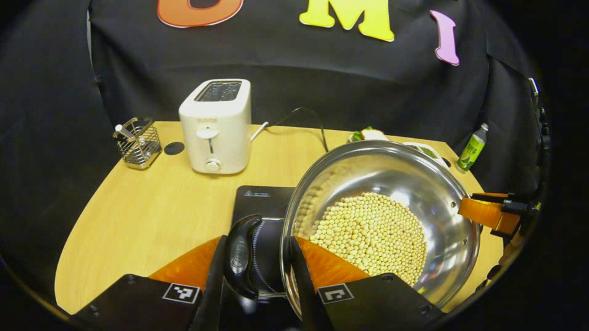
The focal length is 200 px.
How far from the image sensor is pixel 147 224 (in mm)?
268

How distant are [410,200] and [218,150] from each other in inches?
13.68

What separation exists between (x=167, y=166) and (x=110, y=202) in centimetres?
17.3

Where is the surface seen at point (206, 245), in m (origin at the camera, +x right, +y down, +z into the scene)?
(-0.061, 0.067, 0.122)

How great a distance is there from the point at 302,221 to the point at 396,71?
71.1 centimetres

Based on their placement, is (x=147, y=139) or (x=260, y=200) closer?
(x=260, y=200)

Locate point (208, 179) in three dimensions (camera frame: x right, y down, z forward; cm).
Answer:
(-17.7, 3.6, 38.3)

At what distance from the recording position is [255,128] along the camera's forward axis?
577 millimetres

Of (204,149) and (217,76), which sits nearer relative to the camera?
(204,149)

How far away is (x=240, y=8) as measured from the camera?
384 millimetres

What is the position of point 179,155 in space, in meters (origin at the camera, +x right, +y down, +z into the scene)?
(-0.281, -0.025, 0.429)

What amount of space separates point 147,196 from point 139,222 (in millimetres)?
71

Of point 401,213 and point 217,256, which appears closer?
point 217,256

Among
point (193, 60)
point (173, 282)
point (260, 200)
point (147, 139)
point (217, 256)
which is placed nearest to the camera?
point (173, 282)

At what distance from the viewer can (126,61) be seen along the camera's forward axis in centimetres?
39.6

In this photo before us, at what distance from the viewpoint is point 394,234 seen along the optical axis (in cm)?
22.4

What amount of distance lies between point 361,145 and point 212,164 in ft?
0.910

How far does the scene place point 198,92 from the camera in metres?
0.364

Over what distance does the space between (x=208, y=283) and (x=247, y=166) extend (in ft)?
1.213

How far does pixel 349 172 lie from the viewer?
246 mm

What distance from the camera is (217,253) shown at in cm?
11.1

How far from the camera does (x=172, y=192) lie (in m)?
0.338

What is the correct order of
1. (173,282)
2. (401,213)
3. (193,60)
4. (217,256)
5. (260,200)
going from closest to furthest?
(173,282), (217,256), (401,213), (260,200), (193,60)
